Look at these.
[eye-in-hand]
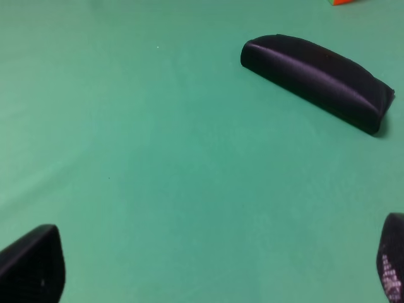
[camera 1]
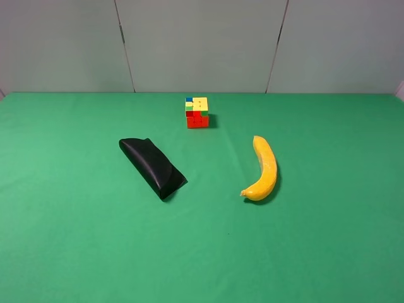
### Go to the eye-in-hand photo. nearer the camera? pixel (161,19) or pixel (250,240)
Closer: pixel (250,240)

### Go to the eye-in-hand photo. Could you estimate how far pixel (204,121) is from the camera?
About 0.433 m from the camera.

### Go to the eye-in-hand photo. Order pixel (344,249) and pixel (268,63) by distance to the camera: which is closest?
pixel (344,249)

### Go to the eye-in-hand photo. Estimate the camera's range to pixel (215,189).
The depth is 0.386 m.

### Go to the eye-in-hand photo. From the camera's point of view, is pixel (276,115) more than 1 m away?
no

